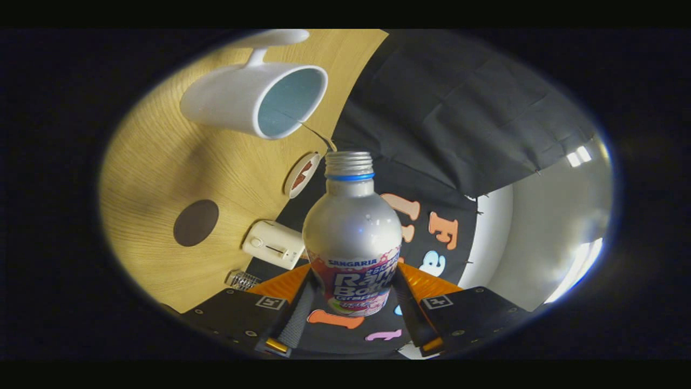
Given the surface at (394, 180) and the surface at (451, 306), the farther one from the lens is the surface at (394, 180).
In this image, the depth of the surface at (202, 204) is roughly 168mm.
Relative to the camera, the surface at (431, 129) sits at a depth of 693mm.
The scene depth at the surface at (269, 208) is 486mm.
The photo places the surface at (275, 190) at a depth of 462mm.
